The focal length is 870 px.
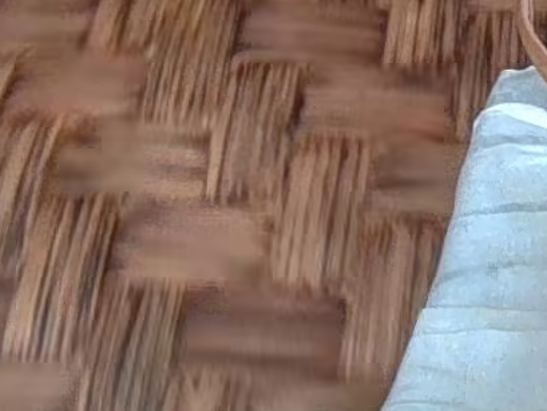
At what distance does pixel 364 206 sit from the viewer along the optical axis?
0.522ft

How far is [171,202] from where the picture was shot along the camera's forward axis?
164 millimetres

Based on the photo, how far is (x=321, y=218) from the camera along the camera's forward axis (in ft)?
0.523

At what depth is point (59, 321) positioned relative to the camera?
0.521 feet

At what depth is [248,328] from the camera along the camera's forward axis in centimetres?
15.5

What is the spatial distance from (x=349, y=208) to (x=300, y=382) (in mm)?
31

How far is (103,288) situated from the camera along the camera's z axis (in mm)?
160

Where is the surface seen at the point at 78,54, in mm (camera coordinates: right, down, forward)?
(-36, -29, 178)

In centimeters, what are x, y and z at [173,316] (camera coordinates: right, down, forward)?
(-1.5, 1.8, 15.7)

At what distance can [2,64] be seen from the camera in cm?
18.0

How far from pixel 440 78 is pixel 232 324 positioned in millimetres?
61

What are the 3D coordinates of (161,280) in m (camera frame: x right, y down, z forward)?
(-0.018, 0.012, 0.159)

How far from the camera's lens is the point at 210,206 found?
0.533 ft

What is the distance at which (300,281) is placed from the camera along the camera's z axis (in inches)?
6.14
